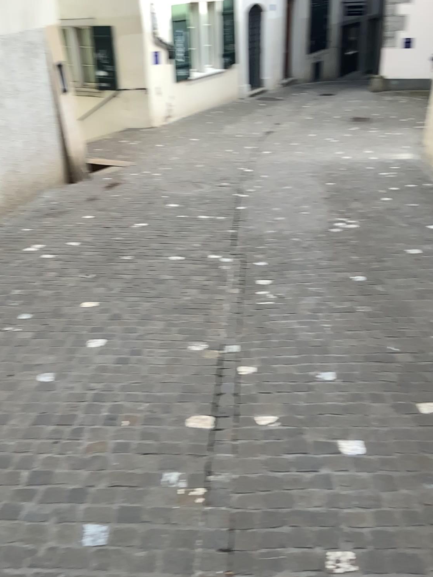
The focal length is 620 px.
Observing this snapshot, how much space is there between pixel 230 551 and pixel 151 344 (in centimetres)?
172

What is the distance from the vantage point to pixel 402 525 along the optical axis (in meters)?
2.17

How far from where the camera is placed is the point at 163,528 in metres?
2.19

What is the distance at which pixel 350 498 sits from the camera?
231cm

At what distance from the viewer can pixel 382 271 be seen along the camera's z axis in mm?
4738

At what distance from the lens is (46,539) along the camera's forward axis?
83.3 inches

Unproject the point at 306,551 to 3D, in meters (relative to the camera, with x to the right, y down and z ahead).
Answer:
(0.29, 0.86, 2.07)

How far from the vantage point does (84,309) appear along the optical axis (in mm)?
4160

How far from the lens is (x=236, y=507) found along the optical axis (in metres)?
2.29

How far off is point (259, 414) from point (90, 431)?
0.77m

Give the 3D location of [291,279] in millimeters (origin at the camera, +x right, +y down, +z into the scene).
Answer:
(561, -63, 4653)

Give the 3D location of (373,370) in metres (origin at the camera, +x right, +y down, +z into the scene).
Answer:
(0.81, 0.42, 3.26)

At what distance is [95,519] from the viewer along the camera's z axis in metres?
2.22

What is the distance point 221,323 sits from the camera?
3931 mm

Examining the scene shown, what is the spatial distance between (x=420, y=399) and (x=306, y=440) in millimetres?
660

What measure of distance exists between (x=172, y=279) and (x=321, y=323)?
1.33 meters
